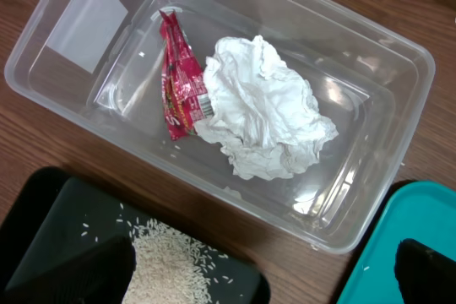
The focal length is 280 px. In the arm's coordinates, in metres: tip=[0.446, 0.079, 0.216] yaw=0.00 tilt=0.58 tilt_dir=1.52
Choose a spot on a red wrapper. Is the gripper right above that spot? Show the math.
Red wrapper: pixel (185, 100)
Where the gripper would land: (258, 213)
Gap right in the picture ≈ -0.080 m
Gap up in the picture ≈ 0.115 m
Picture right, in the arm's axes = (cos(yaw), sin(yaw)) = (cos(0.00), sin(0.00)) = (1.000, 0.000)
Picture up, in the arm's axes = (-sin(yaw), cos(yaw)) = (0.000, 1.000)
Move = gap right * picture right + gap up * picture up = -0.080 * (1.000, 0.000) + 0.115 * (0.000, 1.000) = (-0.080, 0.115) m
New position = tip + move = (0.446, 0.079) + (-0.080, 0.115) = (0.366, 0.194) m
Distance to move = sqrt((-0.080)^2 + 0.115^2) = 0.140 m
Lined up (within 0.02 m)? 0.140 >= 0.02, so no
